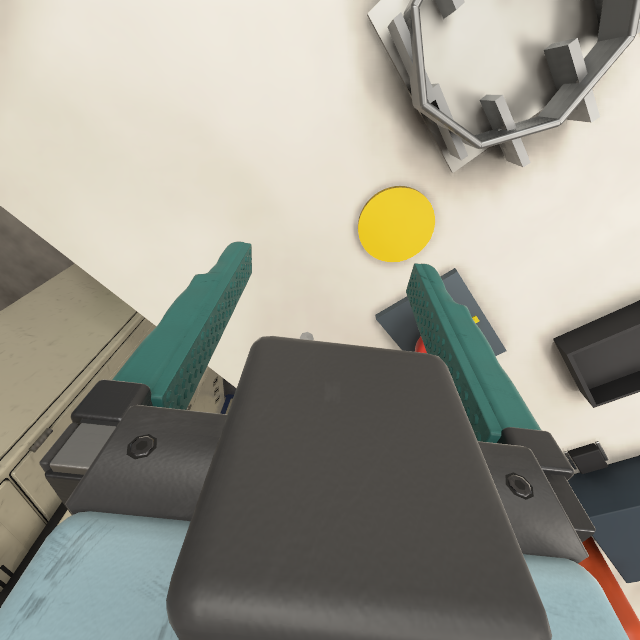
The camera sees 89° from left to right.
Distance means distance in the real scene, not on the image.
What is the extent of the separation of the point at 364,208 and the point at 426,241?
0.209ft

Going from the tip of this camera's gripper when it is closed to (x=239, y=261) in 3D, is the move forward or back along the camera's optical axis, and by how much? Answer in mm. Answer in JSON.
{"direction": "back", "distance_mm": 24}

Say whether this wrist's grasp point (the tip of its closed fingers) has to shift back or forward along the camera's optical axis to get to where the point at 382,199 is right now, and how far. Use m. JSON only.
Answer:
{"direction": "forward", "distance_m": 0.104}

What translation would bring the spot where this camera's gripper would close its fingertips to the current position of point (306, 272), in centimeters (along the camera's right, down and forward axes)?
(-1.9, -2.0, 15.3)

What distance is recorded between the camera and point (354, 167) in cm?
26.3

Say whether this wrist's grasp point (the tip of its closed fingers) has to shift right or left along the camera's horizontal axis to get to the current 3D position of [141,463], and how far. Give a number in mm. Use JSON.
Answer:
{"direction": "left", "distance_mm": 36}

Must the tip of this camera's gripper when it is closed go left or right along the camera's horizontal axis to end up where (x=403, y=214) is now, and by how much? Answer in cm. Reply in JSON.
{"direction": "right", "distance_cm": 6.5}

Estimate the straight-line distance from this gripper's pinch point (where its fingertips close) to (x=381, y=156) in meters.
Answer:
0.144

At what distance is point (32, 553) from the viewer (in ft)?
1.413

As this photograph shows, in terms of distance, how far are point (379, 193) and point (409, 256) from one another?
64 millimetres

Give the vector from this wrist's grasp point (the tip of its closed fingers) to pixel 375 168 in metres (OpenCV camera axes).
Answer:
(0.039, -0.096, 0.096)

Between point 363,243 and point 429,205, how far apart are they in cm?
6.3

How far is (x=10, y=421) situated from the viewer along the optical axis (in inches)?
17.13

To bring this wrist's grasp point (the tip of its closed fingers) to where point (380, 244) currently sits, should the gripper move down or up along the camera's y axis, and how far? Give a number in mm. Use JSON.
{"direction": "up", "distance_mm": 42}

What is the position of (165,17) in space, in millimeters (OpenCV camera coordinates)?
(-103, -202, 217)

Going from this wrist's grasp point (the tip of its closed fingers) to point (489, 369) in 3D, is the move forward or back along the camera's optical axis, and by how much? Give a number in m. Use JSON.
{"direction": "back", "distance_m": 0.067}

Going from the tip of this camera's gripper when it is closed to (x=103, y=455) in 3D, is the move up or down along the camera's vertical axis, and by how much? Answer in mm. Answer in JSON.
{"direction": "down", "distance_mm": 49}

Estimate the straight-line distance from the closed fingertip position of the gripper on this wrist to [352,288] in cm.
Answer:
16.3

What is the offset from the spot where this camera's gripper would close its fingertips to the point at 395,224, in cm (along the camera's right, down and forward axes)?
(6.0, -5.6, 11.6)

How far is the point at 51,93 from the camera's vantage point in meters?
0.244
